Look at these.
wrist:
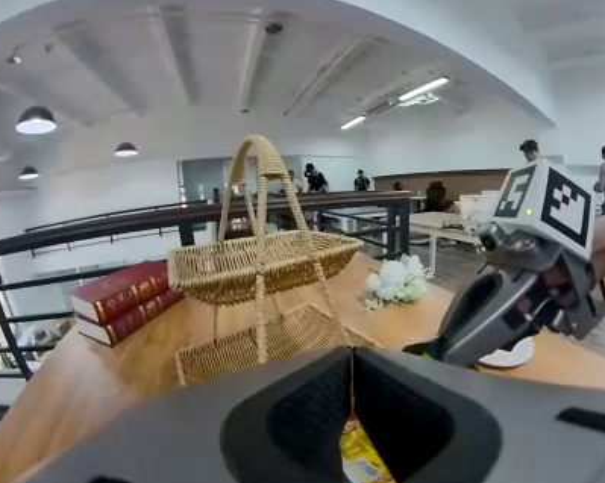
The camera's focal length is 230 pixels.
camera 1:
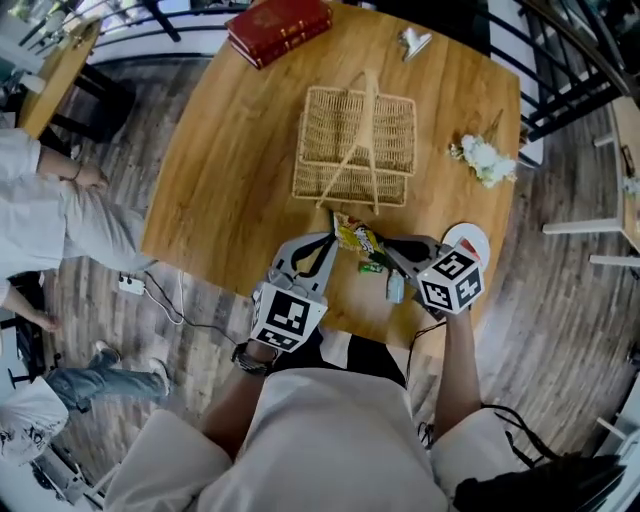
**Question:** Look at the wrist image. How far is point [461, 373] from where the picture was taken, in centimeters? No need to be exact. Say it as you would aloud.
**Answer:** six centimetres

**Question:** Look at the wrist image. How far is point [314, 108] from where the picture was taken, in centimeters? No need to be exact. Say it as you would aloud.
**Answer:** five hundred thirty-nine centimetres

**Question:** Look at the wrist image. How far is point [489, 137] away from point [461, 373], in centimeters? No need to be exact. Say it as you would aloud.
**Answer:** five hundred fifteen centimetres

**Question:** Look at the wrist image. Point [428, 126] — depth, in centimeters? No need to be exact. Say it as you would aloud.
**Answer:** four hundred forty-two centimetres

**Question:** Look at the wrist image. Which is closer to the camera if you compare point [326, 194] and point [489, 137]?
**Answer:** point [326, 194]

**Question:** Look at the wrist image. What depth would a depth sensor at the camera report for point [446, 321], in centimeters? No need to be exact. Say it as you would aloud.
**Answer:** nineteen centimetres

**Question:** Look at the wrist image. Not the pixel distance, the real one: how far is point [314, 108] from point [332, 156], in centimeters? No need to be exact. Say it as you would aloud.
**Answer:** one hundred thirty-five centimetres

